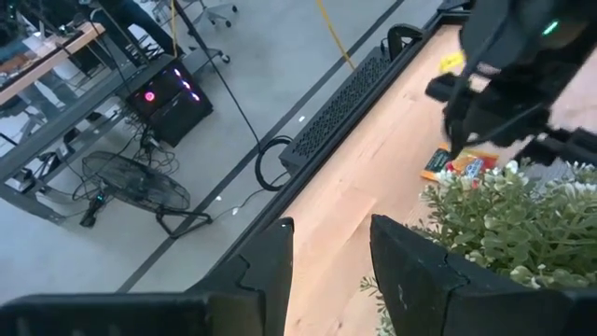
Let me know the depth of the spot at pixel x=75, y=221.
Approximately 2.17m.
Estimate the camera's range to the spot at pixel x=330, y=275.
Approximately 0.38m.
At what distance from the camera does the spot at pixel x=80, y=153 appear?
Approximately 2.42m.
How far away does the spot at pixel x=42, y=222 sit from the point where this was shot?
Approximately 2.31m.
